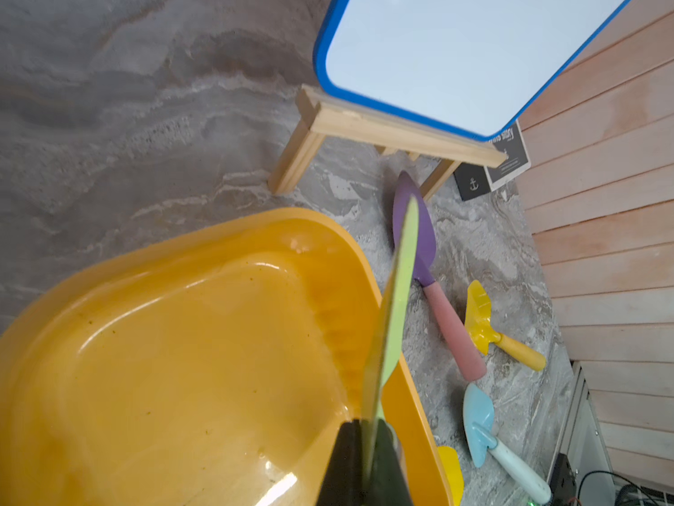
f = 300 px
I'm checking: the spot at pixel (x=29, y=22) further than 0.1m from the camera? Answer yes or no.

Yes

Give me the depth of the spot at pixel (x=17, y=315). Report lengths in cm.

14.2cm

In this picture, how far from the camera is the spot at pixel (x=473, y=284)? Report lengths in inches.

13.3in

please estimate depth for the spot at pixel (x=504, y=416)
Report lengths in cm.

37.8cm

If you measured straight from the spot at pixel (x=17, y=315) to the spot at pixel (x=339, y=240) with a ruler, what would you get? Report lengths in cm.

14.7cm

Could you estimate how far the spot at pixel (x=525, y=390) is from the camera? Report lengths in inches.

16.9in

